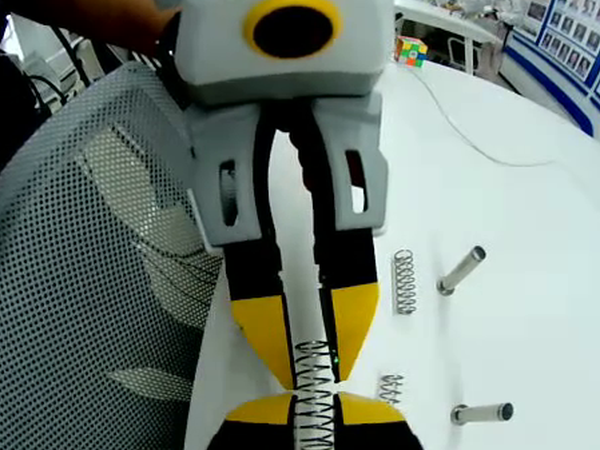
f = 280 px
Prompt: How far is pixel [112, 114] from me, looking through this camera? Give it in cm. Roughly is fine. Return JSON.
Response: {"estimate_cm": 15}

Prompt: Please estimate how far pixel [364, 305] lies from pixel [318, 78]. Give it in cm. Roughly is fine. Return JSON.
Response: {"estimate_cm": 9}

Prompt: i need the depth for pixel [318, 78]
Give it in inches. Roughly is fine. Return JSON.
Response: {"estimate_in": 4}

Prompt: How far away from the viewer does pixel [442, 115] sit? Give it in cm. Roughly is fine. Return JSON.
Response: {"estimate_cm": 38}

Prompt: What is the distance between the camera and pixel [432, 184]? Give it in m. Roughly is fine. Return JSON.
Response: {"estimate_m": 0.28}

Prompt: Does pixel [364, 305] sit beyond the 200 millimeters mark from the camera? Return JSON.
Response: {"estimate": false}

